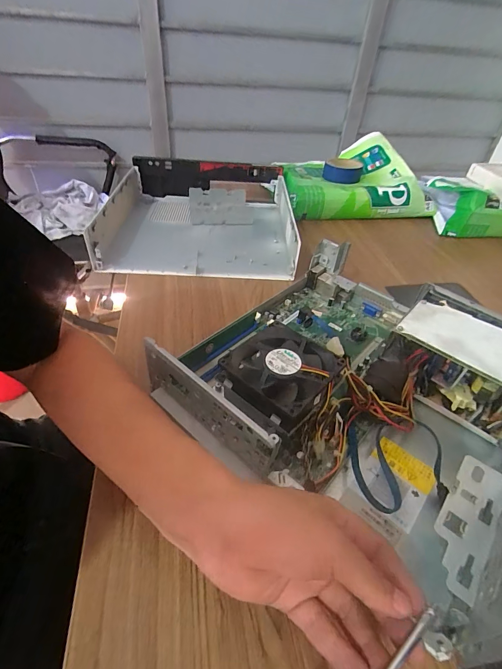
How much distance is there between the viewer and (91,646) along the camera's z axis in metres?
0.229

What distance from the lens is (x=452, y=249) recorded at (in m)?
0.740

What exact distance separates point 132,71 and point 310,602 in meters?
1.339

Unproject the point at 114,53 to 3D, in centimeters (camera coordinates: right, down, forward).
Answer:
(-39.9, -82.2, 100.0)

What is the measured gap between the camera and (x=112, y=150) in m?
1.200

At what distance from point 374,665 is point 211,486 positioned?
0.429ft

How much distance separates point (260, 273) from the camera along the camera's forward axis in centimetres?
57.9

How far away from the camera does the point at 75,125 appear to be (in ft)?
3.690

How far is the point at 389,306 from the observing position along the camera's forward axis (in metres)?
0.492

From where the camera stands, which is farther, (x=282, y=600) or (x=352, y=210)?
(x=352, y=210)

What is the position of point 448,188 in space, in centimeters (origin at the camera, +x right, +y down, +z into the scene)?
(47.1, -34.9, 81.5)

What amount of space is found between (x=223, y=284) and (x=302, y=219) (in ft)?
1.074

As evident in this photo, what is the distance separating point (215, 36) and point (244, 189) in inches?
30.20

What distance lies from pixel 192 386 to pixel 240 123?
131.7 cm

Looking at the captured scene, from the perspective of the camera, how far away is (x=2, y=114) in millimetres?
1025

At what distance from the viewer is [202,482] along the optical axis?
20.9 centimetres

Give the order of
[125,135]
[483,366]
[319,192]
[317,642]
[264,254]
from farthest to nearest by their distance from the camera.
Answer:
1. [125,135]
2. [319,192]
3. [264,254]
4. [483,366]
5. [317,642]

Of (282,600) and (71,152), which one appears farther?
(71,152)

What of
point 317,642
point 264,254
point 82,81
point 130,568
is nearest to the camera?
point 317,642

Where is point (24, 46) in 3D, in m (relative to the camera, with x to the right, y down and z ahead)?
(-0.650, -0.825, 0.979)

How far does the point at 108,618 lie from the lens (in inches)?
9.42

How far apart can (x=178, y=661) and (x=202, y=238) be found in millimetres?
598

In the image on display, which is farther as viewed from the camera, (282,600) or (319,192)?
(319,192)
